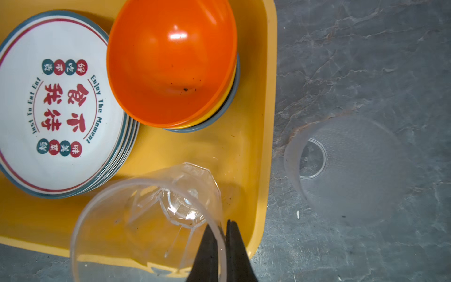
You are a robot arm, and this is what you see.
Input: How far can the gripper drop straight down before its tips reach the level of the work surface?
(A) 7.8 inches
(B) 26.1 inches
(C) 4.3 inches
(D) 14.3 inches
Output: C
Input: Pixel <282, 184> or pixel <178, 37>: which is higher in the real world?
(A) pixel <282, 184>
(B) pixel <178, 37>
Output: B
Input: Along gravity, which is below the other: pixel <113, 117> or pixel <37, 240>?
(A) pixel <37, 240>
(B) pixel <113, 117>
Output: B
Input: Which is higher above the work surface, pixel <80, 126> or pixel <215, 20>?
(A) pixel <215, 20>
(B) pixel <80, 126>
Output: A
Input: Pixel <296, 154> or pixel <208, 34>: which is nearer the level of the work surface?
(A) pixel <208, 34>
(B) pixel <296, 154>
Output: B
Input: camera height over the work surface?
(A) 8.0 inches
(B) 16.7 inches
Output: A
